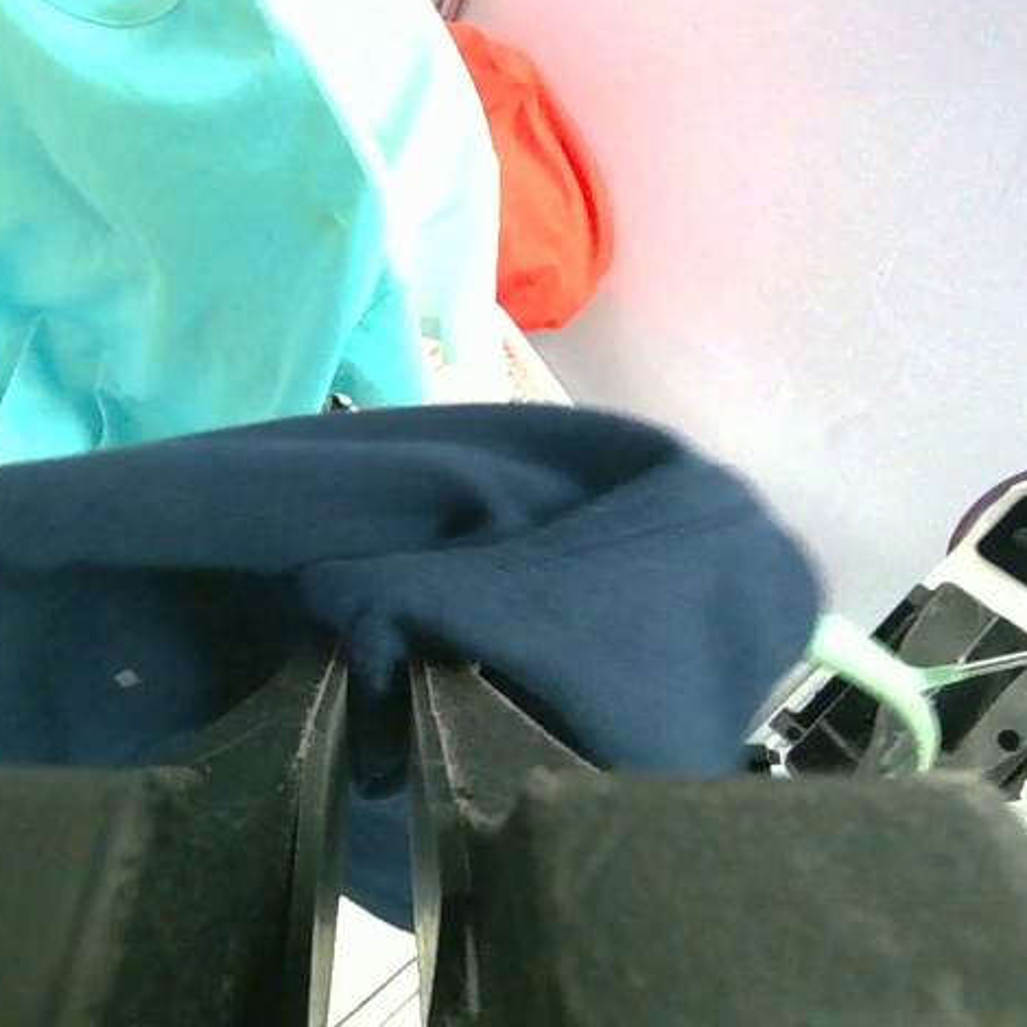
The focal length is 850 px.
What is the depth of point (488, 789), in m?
0.073
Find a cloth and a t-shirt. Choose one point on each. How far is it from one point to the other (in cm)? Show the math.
Cloth: pixel (558, 223), depth: about 85.4 cm
T-shirt: pixel (121, 202), depth: about 42.9 cm
Gap in the image plane: about 33.3 cm
Depth gap = 85.4 - 42.9 = 42.5 cm
Total distance = sqrt(gap in the image plane^2 + depth gap^2) = sqrt(33.3^2 + 42.5^2) = 54.0 cm
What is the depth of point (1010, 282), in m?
0.642
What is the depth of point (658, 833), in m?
0.033
